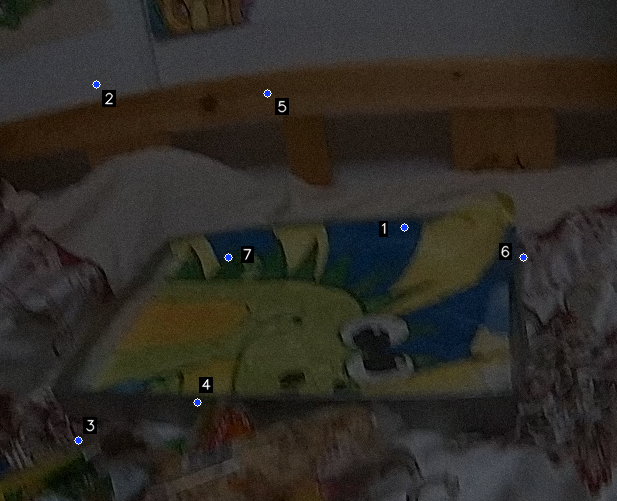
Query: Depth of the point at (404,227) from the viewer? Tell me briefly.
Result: I'd say 595mm.
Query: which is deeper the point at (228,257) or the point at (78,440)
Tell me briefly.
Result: The farther one is the point at (228,257).
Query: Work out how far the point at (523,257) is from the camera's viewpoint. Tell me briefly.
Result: 532mm from the camera.
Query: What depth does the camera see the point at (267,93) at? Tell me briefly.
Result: Its depth is about 697mm.
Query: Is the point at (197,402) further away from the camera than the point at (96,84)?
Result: no
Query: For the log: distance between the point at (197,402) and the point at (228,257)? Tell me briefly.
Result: That's roughly 238mm.
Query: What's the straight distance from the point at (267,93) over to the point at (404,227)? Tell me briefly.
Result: Estimated: 231mm.
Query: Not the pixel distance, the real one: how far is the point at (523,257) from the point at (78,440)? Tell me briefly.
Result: Approximately 407mm.
